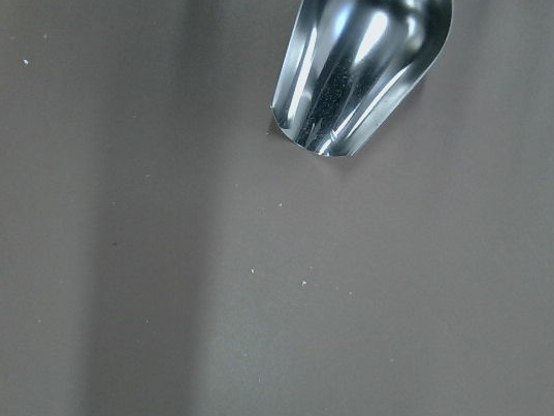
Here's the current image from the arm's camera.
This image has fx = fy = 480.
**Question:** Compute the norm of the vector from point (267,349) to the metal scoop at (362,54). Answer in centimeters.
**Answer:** 23.0 cm.

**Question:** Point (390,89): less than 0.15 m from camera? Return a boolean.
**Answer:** False

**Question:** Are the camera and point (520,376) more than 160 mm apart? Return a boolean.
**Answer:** True

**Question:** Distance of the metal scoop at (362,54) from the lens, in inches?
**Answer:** 12.5 in.

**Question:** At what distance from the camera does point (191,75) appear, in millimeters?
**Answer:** 350 mm.

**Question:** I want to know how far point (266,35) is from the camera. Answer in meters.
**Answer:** 0.346 m.

